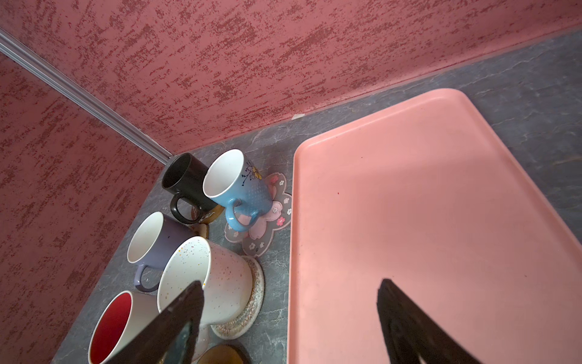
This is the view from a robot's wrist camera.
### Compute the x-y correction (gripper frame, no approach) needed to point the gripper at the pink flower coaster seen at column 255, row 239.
0.05 m left; 0.16 m down

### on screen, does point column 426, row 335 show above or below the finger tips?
Below

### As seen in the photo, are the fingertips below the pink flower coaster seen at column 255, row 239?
Yes

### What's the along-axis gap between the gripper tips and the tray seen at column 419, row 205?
About 0.14 m

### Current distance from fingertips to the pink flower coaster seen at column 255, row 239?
About 0.27 m

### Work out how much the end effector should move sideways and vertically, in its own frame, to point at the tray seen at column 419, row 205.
0.16 m right; 0.05 m down

